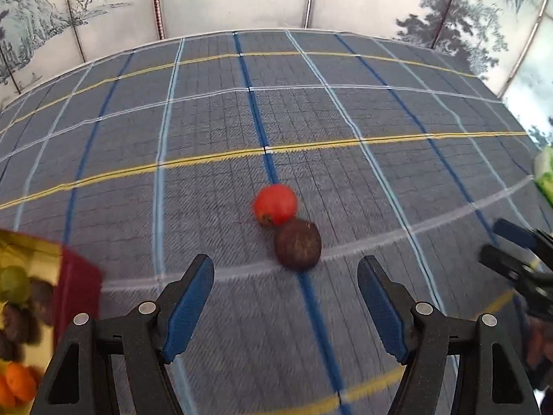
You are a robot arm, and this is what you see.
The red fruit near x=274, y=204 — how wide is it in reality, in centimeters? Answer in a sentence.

Width-wise, the red fruit near x=274, y=204 comes in at 3.4 cm.

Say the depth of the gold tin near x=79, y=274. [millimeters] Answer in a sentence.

In camera coordinates, the gold tin near x=79, y=274 has a depth of 120 mm.

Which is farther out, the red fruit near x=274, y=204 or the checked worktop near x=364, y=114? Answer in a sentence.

Checking the red fruit near x=274, y=204 against the checked worktop near x=364, y=114, the farther from the camera turns out to be the checked worktop.

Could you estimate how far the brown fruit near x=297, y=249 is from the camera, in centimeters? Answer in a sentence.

The brown fruit near x=297, y=249 sits 16.0 cm from the camera.

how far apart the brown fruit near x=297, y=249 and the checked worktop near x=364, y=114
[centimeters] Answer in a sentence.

The actual distance between the brown fruit near x=297, y=249 and the checked worktop near x=364, y=114 is close to 20.4 cm.

